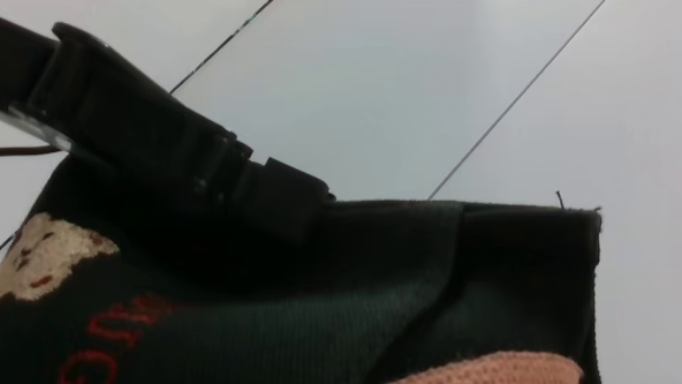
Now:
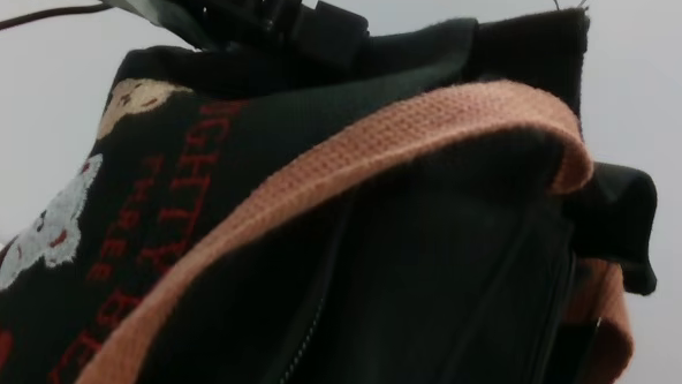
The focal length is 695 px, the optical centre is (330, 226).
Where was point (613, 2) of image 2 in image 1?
[525, 130]
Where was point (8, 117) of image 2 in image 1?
out of view
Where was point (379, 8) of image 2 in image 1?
[307, 118]
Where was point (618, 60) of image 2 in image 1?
[529, 185]
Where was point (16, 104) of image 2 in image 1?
out of view
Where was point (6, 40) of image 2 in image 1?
out of view
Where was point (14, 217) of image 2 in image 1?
out of view
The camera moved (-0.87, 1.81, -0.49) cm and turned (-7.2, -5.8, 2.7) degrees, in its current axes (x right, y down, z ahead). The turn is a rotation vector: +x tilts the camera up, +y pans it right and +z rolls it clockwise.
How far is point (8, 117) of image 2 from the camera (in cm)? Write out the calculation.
Same point in image 1: out of view, so can't triangulate
Depth ≈ 76.9 cm
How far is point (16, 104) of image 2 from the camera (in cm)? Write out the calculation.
Same point in image 1: out of view, so can't triangulate
Depth ≈ 76.7 cm
